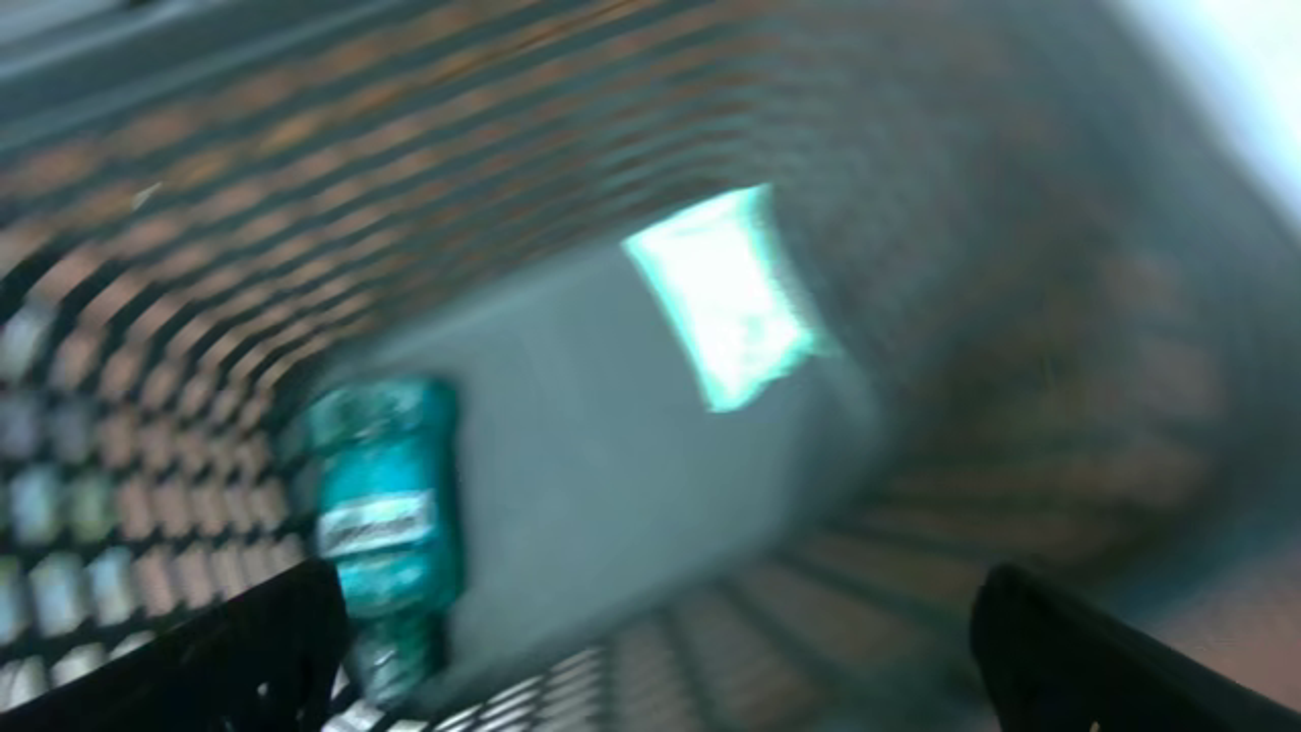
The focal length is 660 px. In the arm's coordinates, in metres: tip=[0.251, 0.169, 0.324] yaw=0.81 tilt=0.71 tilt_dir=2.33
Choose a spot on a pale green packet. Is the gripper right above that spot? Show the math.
Pale green packet: pixel (728, 295)
Where the gripper would land: (630, 554)
Error right in the image ≈ 0.061 m
Error up in the image ≈ 0.164 m
Image right, in the arm's axes = (cos(yaw), sin(yaw)) = (cos(0.81), sin(0.81)) = (0.689, 0.724)
Image up, in the arm's axes = (-sin(yaw), cos(yaw)) = (-0.724, 0.689)
Move = error right * image right + error up * image up = 0.061 * (0.689, 0.724) + 0.164 * (-0.724, 0.689) = (-0.077, 0.157) m
Target = tip + move = (0.251, 0.169) + (-0.077, 0.157) = (0.174, 0.326) m
Distance to move = sqrt((-0.077)^2 + 0.157^2) = 0.175 m
Lined up (within 0.02 m)? 0.175 >= 0.02, so no
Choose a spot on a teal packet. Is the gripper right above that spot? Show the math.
Teal packet: pixel (383, 509)
Where the gripper would land: (630, 554)
Error right in the image ≈ -0.137 m
Error up in the image ≈ 0.022 m
Image right, in the arm's axes = (cos(yaw), sin(yaw)) = (cos(0.81), sin(0.81)) = (0.689, 0.724)
Image up, in the arm's axes = (-sin(yaw), cos(yaw)) = (-0.724, 0.689)
Move = error right * image right + error up * image up = -0.137 * (0.689, 0.724) + 0.022 * (-0.724, 0.689) = (-0.110, -0.084) m
Target = tip + move = (0.251, 0.169) + (-0.110, -0.084) = (0.141, 0.085) m
Distance to move = sqrt((-0.110)^2 + (-0.084)^2) = 0.138 m
Lined up (within 0.02 m)? 0.138 >= 0.02, so no
